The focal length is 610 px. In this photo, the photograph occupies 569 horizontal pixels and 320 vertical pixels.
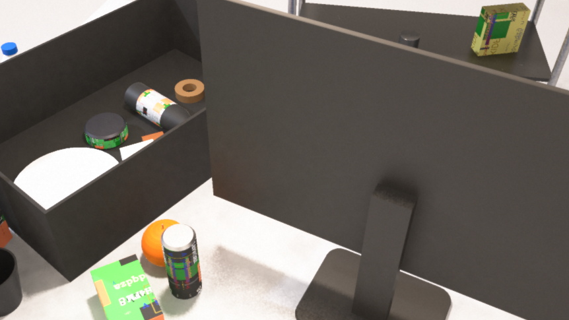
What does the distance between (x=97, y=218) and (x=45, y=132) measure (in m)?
0.386

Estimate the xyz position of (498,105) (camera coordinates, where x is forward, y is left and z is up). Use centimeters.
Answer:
(64.7, -22.9, 5.8)

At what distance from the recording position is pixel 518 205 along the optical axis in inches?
28.23

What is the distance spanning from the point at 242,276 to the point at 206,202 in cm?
18.5

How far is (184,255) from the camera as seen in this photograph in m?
0.909

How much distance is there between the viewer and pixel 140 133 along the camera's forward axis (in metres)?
1.285

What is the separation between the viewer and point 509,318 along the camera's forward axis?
3.204 feet

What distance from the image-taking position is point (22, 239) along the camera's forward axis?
3.521 ft

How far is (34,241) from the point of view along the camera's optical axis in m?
1.024

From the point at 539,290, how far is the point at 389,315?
0.836 ft

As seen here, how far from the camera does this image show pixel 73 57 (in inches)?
50.98

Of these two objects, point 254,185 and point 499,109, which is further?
point 254,185

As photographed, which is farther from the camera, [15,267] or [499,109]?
[15,267]

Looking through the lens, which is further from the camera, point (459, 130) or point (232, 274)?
point (232, 274)

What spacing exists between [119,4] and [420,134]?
48.01 inches

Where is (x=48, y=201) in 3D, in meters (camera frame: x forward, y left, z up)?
(1.132, 0.440, -0.078)

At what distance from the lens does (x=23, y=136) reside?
1.269 m
